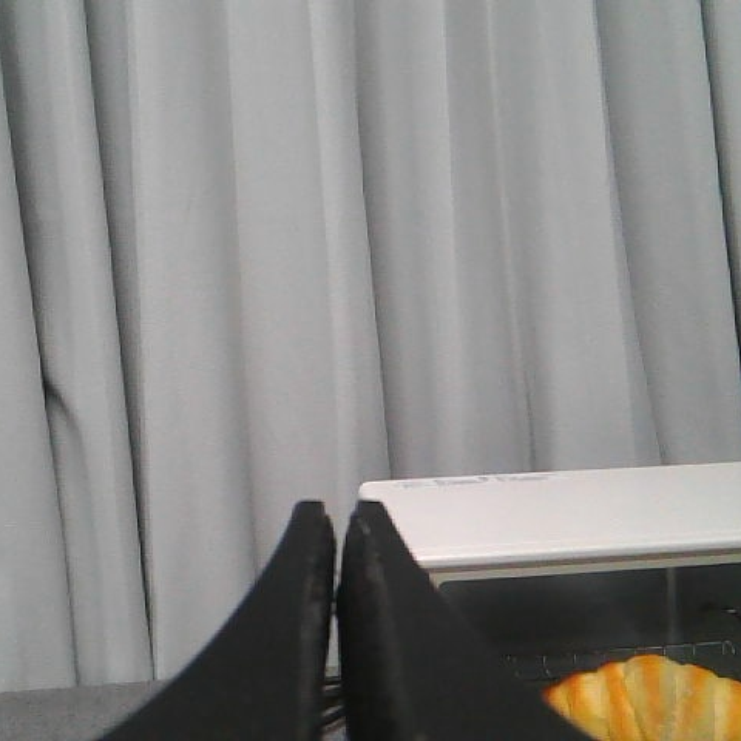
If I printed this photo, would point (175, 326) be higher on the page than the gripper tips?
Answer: yes
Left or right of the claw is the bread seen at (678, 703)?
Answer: right
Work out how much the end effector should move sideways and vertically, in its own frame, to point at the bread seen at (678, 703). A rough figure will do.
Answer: right by 8 inches / down by 11 inches
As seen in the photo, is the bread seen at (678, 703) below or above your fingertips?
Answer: below
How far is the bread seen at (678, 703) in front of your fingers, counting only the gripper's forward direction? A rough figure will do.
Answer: 10 inches
